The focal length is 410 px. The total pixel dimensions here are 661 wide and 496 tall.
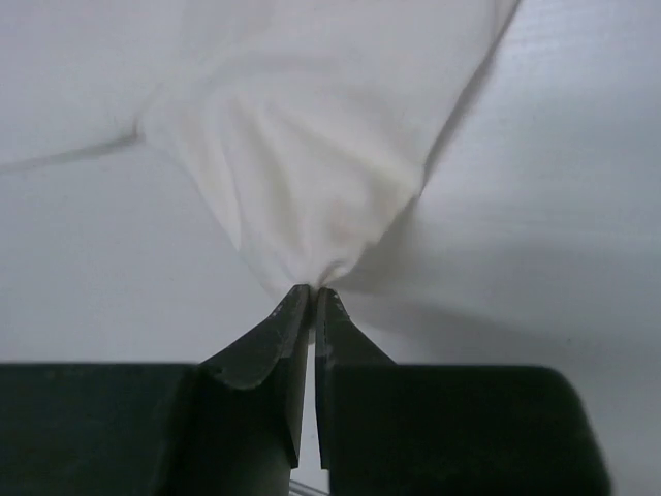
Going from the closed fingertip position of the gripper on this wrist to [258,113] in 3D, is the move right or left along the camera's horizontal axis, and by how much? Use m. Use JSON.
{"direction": "left", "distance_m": 0.032}

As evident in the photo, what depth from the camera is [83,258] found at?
0.317 meters

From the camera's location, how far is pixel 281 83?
0.204 meters

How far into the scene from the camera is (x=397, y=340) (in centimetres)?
21.4

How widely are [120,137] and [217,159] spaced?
0.089 m

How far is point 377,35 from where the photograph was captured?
7.11 inches

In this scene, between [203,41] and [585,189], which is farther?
[203,41]

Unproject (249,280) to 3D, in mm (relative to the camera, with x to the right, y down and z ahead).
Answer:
(-50, 16, 248)

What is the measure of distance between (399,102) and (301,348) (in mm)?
122

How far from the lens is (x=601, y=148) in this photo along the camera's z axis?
157 mm

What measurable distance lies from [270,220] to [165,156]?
0.091 m

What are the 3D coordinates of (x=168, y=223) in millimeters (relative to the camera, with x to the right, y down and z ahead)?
(-108, -20, 268)

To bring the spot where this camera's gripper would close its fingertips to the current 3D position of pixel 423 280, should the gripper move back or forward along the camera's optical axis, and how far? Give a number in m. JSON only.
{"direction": "forward", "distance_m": 0.051}

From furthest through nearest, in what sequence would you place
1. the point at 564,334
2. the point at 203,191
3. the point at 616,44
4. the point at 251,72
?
1. the point at 203,191
2. the point at 251,72
3. the point at 564,334
4. the point at 616,44

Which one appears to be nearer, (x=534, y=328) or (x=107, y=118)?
(x=534, y=328)

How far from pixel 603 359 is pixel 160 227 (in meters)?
0.261

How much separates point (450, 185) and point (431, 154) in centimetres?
1.7

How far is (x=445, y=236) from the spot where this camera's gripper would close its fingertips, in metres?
0.078

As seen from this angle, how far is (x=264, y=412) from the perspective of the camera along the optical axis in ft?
0.193

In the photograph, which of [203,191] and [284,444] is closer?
[284,444]

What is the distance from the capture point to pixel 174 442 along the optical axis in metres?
0.034

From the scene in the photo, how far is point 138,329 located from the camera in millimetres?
306

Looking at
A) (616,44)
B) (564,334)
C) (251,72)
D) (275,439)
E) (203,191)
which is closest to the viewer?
(275,439)

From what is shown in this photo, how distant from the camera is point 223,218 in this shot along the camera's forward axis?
24.0 cm

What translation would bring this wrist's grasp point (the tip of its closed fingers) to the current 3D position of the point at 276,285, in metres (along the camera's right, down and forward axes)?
(-0.025, 0.002, 0.083)

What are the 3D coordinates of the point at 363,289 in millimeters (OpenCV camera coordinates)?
(17, 19, 216)
